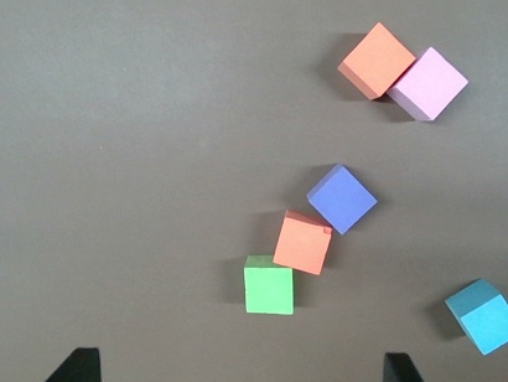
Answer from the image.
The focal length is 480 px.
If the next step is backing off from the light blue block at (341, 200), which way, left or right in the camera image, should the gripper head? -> left
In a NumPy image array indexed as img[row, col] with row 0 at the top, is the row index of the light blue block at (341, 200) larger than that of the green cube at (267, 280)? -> no
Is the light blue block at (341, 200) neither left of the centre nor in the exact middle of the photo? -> yes
